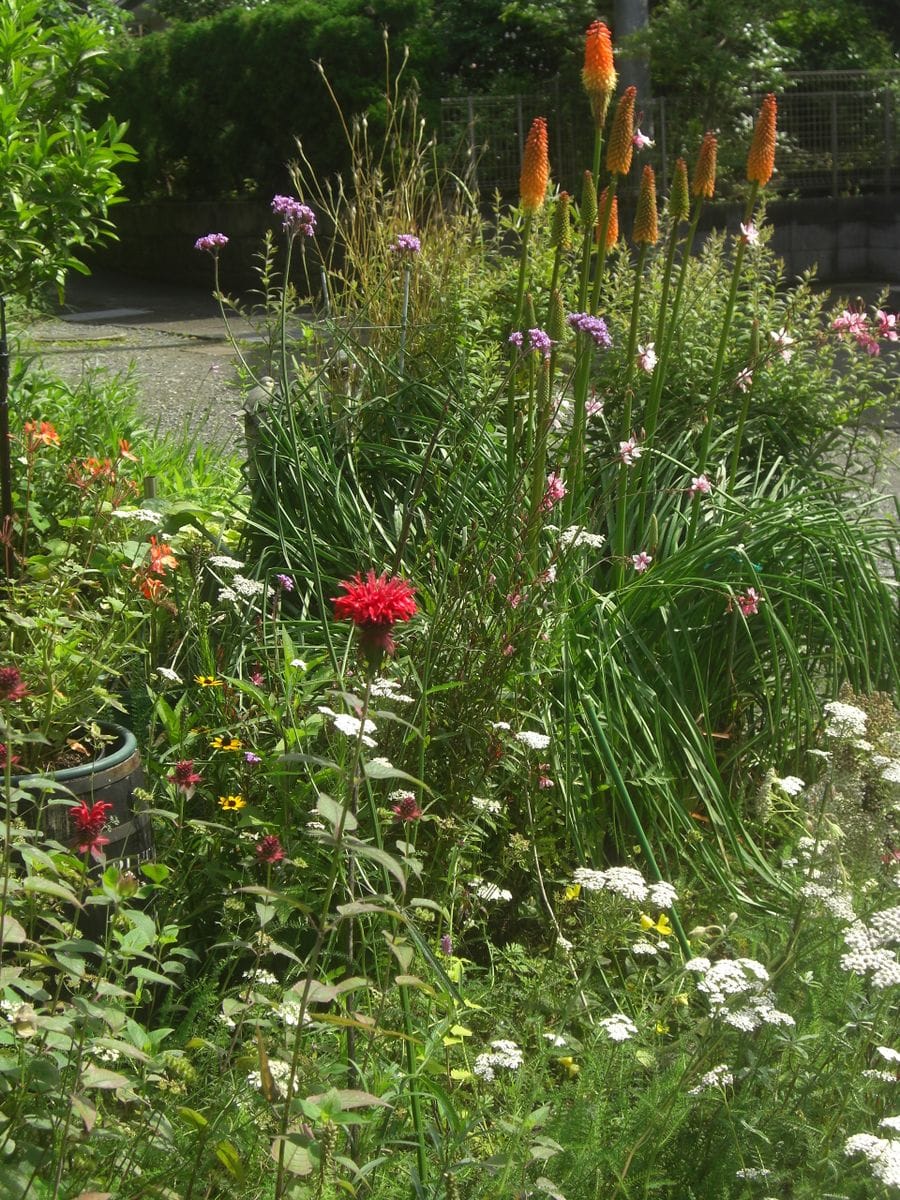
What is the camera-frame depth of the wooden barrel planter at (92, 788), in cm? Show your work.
Edges: (104, 725), (105, 861)
Real size parallel to the image plane ~ 24.0 cm
Size in pixels = sqrt((105 - 104)**2 + (861 - 725)**2) = 136 px
Focal length ~ 1490 px
Depth = focal length * real size / size in pixels = 1490 * 24.0 / 136 = 262.9 cm
